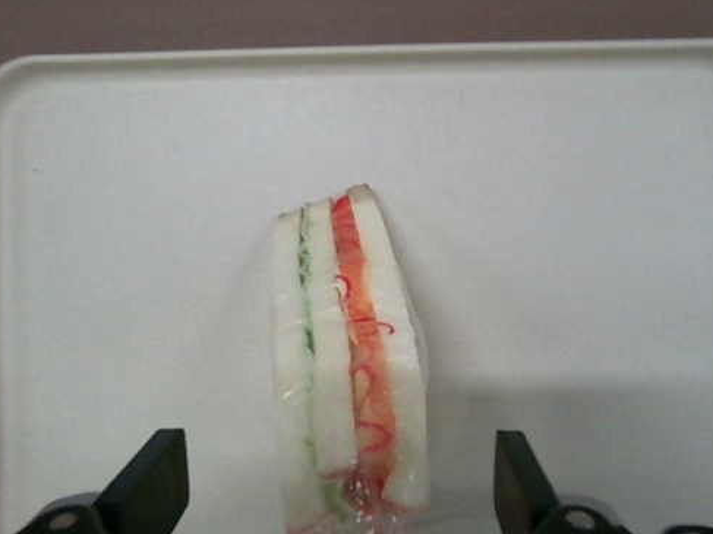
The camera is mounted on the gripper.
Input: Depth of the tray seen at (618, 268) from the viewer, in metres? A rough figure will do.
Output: Maybe 0.26 metres.
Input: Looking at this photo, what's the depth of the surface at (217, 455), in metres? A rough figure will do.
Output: Approximately 0.27 metres.
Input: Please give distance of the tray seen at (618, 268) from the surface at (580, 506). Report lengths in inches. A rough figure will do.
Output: Around 7 inches.
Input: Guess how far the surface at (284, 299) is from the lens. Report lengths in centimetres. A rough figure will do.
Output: The depth is 22 centimetres.
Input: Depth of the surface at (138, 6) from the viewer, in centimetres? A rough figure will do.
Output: I'd say 28 centimetres.
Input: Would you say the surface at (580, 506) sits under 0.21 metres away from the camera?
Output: yes
